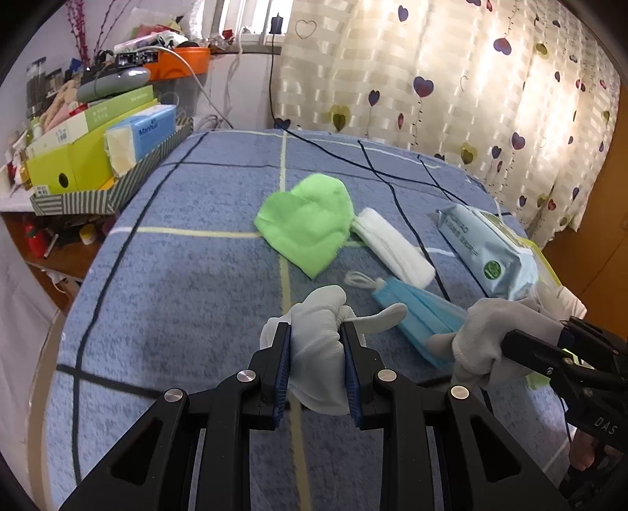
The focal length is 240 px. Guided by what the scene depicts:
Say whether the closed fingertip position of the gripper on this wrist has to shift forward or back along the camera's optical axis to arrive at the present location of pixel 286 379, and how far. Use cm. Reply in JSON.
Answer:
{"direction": "back", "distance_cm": 4.0}

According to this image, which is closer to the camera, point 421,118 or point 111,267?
point 111,267

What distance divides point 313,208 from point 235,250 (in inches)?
3.16

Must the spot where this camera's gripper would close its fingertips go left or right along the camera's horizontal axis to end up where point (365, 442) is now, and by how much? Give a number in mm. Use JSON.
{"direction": "right", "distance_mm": 34}

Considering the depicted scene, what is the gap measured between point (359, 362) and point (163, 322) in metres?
0.141

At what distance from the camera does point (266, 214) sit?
206 millimetres

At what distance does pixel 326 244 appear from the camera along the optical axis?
22.2cm

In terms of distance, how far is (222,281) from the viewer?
0.187 meters

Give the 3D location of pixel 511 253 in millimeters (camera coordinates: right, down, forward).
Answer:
(229, -16, 210)

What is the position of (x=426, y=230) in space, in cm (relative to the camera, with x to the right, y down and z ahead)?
(15.3, -4.9, 30.3)

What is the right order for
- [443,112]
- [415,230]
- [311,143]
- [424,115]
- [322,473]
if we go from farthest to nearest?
1. [424,115]
2. [443,112]
3. [311,143]
4. [415,230]
5. [322,473]

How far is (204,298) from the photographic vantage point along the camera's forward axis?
0.566ft

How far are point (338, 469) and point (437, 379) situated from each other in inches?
4.13

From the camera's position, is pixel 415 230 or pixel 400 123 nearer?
pixel 415 230

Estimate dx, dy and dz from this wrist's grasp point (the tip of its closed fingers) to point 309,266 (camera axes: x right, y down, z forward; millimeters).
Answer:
(-3, -35, 82)

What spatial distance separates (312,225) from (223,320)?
11.2 cm

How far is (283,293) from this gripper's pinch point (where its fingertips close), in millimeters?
68

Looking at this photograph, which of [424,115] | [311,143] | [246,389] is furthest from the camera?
[424,115]

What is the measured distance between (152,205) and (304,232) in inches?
7.17

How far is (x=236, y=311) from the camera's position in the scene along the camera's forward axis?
0.565 ft

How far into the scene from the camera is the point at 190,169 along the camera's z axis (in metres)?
0.295

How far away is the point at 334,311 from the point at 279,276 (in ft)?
0.315

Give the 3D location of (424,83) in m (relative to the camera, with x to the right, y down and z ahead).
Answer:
(0.311, -0.518, 0.482)

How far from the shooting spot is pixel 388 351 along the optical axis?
17.4 cm

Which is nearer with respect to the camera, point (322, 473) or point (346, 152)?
point (322, 473)

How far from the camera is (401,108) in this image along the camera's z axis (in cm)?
52.7

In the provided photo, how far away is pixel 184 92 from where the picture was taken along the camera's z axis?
1.426 feet
